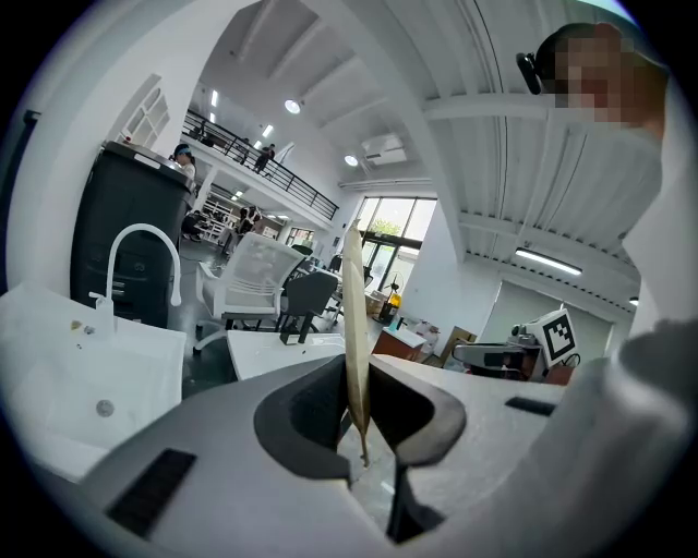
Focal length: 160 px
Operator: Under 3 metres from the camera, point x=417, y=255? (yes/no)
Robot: no
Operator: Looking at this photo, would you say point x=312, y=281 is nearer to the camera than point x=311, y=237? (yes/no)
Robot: yes
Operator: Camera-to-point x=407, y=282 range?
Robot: 4.8 metres
